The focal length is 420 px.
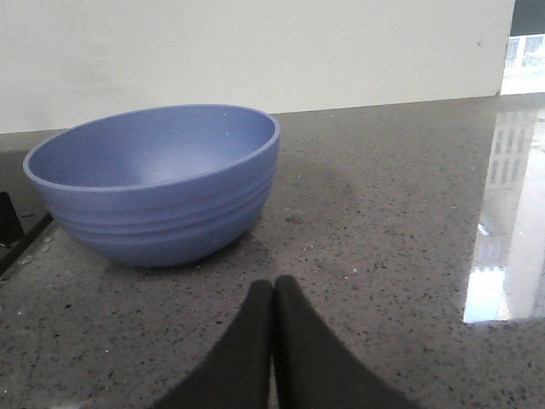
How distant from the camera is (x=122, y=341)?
20.6cm

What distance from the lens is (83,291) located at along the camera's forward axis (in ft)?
0.802

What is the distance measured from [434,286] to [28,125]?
0.561 meters

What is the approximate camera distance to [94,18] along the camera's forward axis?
1.683ft

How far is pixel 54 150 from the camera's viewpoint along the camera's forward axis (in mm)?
264

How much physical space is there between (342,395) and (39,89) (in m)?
0.604

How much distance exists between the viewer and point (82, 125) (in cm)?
29.0

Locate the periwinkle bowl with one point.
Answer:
(157, 178)

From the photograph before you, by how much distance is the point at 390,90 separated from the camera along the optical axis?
564mm

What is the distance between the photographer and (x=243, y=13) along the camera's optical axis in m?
0.516

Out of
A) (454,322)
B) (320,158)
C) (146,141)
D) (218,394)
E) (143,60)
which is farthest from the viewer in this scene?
(143,60)

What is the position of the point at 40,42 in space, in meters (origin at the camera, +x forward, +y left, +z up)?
(0.523, 0.293, 0.191)

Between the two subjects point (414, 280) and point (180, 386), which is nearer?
point (180, 386)

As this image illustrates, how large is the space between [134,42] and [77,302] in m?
0.391

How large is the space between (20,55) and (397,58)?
1.575ft

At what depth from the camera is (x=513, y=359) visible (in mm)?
181

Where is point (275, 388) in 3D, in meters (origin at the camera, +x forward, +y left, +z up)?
(0.101, 0.000, -0.046)

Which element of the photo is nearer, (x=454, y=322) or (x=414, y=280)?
(x=454, y=322)
